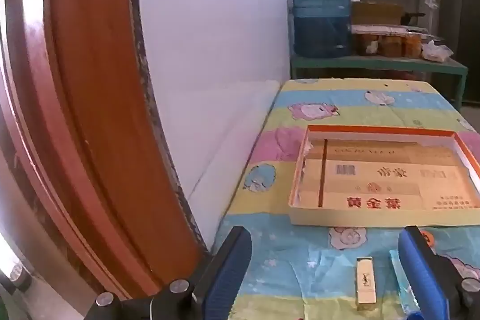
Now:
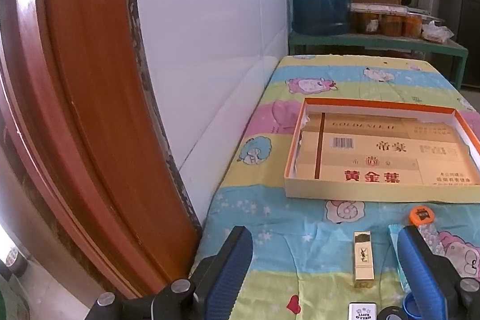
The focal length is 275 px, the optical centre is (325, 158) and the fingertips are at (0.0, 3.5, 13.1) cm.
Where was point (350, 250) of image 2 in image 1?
[353, 274]
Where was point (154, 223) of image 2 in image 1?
[165, 250]
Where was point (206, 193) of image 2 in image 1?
[214, 221]
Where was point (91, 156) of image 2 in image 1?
[103, 186]
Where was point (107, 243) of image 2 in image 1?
[117, 265]
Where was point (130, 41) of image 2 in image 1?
[138, 78]
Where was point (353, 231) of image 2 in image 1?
[356, 257]
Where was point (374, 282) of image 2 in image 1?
[376, 305]
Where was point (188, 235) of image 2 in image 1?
[196, 260]
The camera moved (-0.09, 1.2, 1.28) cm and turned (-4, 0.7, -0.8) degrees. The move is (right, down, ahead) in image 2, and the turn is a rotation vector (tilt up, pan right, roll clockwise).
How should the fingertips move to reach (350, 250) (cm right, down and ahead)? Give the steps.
Match in image 1: (353, 274)
Lens distortion: small
With the camera's turn undone = (353, 274) rotated by (4, -0.7, 0.8) degrees = (347, 252)
Disparity in x = 347 − 350 = -3 px, too small to triangulate
Estimated depth ≈ 28.3 cm
Right of the camera ≈ 2.7 cm
Down from the camera ≈ 9.8 cm
From the fingertips = (right, down, depth) − fingertips = (2.7, 9.8, 28.3) − (0.0, 3.5, 13.1) = (2.7, 6.3, 15.2) cm
Would the fingertips close on that exact spot? no
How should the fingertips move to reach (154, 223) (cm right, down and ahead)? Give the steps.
Match in image 1: (165, 250)
Lens distortion: too large to triangulate
Estimated depth ≈ 21.6 cm
Right of the camera ≈ -16.1 cm
Down from the camera ≈ 6.1 cm
From the fingertips = (right, down, depth) − fingertips = (-16.1, 6.1, 21.6) − (0.0, 3.5, 13.1) = (-16.1, 2.6, 8.5) cm
Would the fingertips close on that exact spot? no
